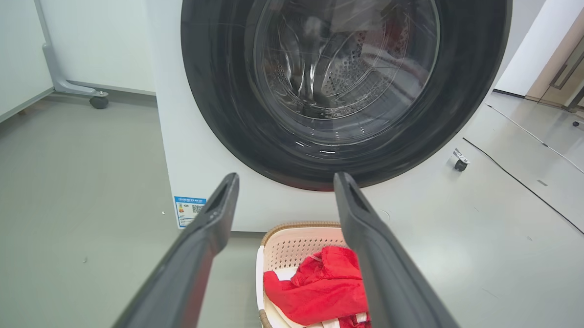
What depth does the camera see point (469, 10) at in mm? 340 millimeters
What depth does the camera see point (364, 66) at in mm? 440 millimeters
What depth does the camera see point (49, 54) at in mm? 916 millimeters
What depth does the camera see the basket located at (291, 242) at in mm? 539 millimeters
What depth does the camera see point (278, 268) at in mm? 550 millimeters
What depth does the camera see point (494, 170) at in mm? 1355 millimeters
